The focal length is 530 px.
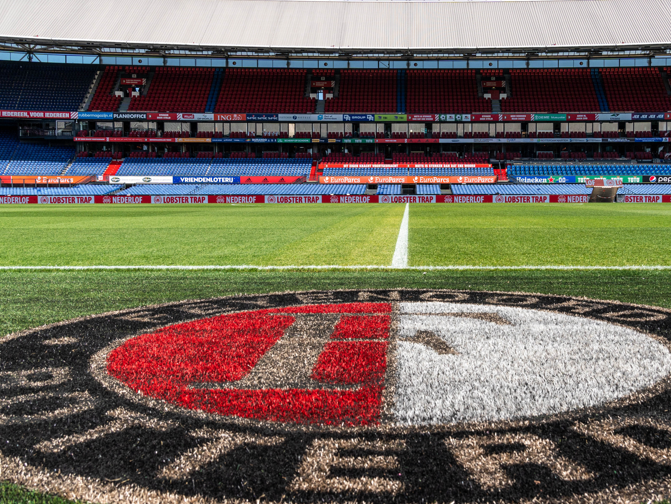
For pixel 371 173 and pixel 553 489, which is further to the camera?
pixel 371 173

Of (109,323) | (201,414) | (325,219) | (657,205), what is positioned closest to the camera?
(201,414)

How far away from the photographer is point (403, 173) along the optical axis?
1863 inches

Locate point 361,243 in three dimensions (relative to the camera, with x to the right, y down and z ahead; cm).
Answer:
(45, -15, 884)

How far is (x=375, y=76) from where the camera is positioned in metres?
54.2

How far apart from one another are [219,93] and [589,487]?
184ft

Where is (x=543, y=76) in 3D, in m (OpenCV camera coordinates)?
(21.33, -18.00, 51.45)

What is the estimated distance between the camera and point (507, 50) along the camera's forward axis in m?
44.6

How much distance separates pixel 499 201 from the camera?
38282 mm

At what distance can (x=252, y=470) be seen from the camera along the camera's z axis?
1561 mm

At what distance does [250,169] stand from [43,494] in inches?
1942

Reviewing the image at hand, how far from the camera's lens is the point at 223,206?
3381cm

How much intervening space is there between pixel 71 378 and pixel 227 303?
172 centimetres

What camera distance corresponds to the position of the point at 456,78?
172 feet

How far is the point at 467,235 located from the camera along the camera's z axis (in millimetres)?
10184

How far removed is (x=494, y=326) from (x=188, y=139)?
5223 cm

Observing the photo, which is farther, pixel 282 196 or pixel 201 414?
pixel 282 196

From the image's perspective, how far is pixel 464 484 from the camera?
1.42 metres

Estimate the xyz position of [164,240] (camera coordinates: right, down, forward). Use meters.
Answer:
(-2.91, -0.22, 9.62)

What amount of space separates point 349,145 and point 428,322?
165 feet

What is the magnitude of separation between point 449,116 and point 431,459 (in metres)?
50.3

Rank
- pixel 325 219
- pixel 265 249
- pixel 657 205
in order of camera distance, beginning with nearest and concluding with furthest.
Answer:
pixel 265 249 < pixel 325 219 < pixel 657 205

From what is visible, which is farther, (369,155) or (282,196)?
(369,155)
